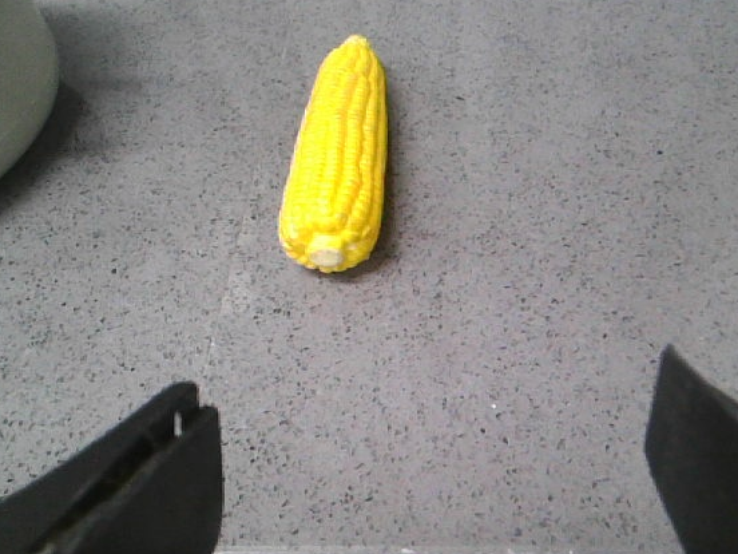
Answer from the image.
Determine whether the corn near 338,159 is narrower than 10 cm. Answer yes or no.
Yes
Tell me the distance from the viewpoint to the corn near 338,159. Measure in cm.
That's 33.0 cm.
